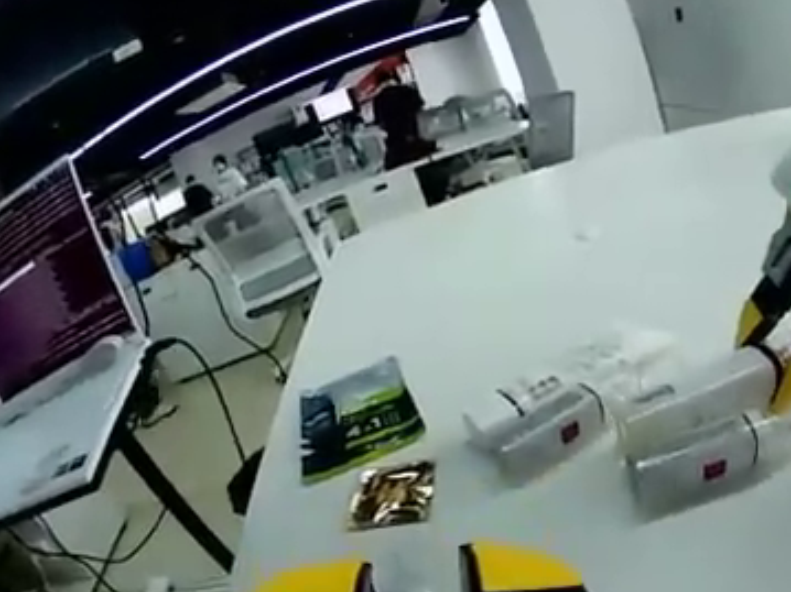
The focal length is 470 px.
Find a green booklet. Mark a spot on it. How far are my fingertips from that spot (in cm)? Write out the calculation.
Where the fingertips would meet: at (404, 513), depth ≈ 12.4 cm
Green booklet: at (358, 417), depth ≈ 44.4 cm
Forward = object depth - fingertip depth = 44.4 - 12.4 = 32.0 cm
Right of the fingertips ≈ -5.1 cm
Down from the fingertips ≈ 2.9 cm
Straight-line distance = sqrt(forward^2 + right^2 + down^2) = sqrt(32.0^2 + (-5.1)^2 + 2.9^2) = 32.5 cm
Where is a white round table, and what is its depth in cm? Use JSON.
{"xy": [584, 247], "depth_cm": 61.0}
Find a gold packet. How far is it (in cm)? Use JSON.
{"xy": [393, 496], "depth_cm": 33.7}
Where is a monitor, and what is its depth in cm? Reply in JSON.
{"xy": [31, 280], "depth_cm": 41.5}
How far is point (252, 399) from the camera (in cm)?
238.5
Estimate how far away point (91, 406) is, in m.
0.378
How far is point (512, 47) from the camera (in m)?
2.936
